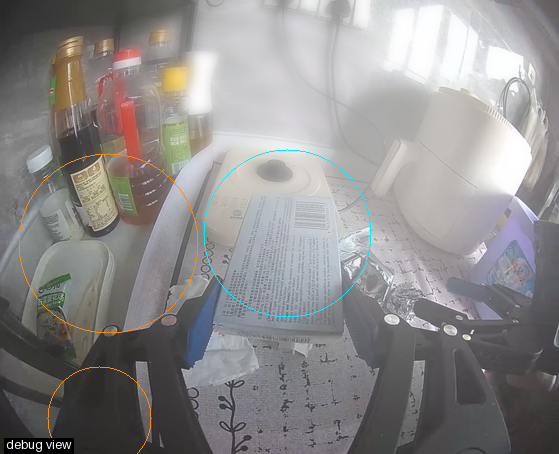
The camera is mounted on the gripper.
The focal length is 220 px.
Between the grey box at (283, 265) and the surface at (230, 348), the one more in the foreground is the grey box at (283, 265).
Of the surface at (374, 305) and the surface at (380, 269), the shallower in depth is the surface at (374, 305).
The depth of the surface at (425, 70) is 0.27 m.
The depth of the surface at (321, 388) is 0.14 m.
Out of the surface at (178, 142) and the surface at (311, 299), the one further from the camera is the surface at (178, 142).
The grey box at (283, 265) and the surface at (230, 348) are 0.10 m apart.
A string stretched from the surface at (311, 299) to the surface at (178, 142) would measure 0.27 m.
